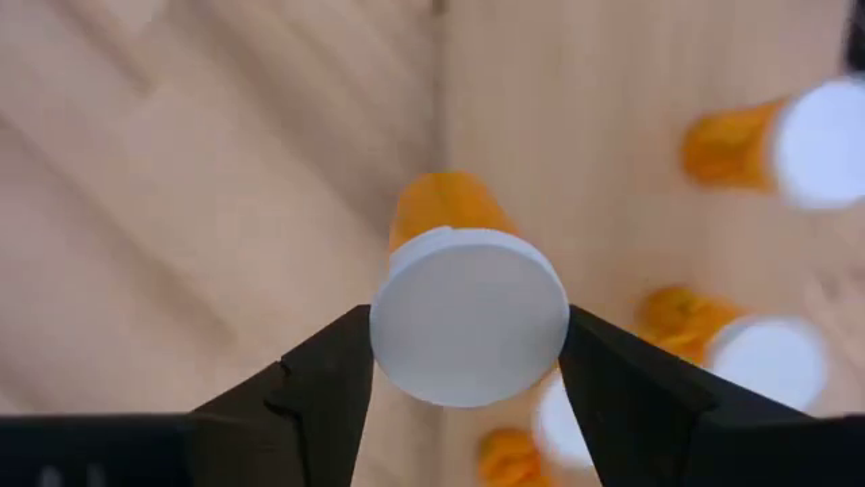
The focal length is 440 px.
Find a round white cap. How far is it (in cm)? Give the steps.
Location: (767, 349)
Opposite edges: (722, 331), (826, 376)
Size in pixels = √((826 - 722)² + (376 - 331)²) = 113 px
Actual size ≈ 4.6 cm
Depth = focal length · actual size / size in pixels = 440 · 4.6 / 113 = 17.9 cm
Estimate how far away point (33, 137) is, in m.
0.264
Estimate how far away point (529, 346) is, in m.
0.095
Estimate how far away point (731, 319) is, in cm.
18.1
